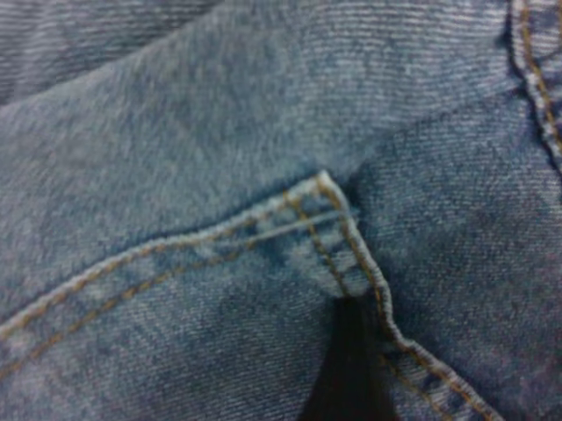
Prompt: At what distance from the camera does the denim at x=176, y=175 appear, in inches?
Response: 4.3 inches

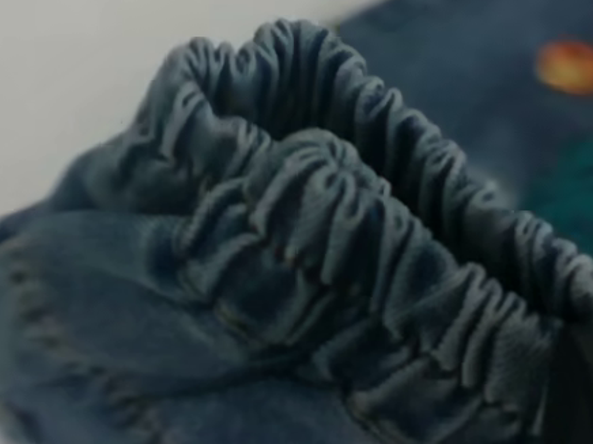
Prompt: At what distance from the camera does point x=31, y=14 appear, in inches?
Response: 16.2 inches

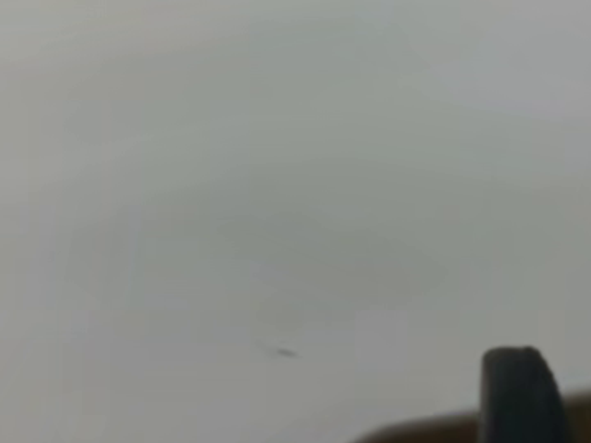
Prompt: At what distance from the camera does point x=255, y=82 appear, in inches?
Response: 17.3 inches

